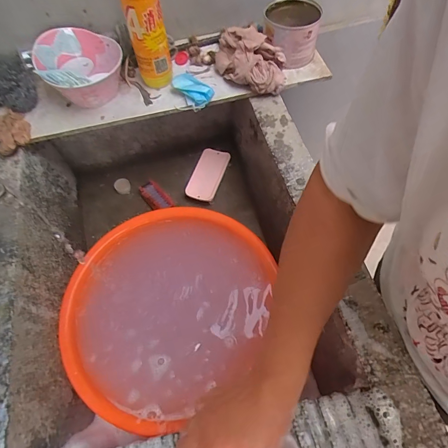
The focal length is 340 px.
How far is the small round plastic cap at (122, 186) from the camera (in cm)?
77.6
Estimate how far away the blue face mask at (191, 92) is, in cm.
59.1
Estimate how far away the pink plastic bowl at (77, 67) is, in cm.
58.1
